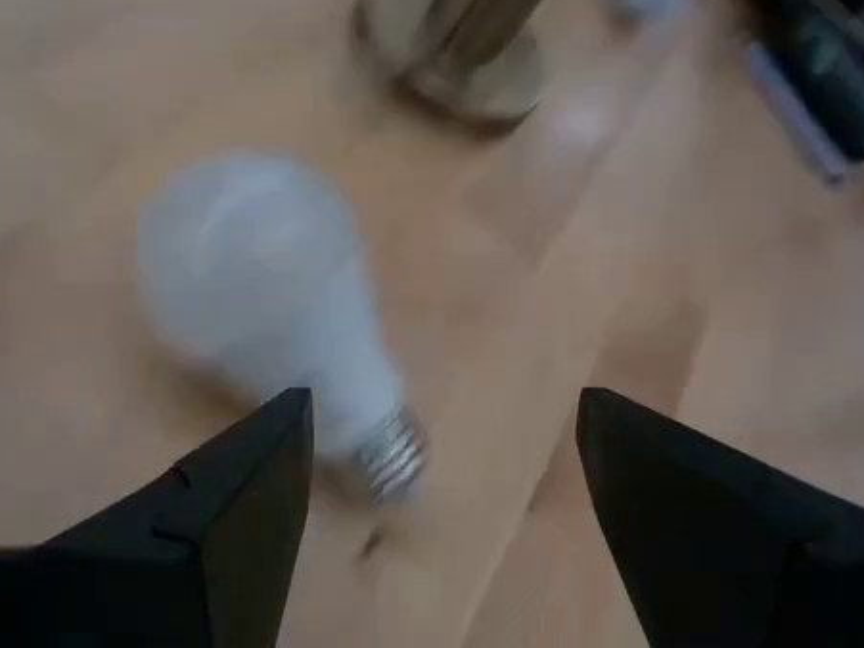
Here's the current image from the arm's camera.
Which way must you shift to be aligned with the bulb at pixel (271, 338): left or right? left
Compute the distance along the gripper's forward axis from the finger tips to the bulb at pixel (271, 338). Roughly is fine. approx. 5 centimetres
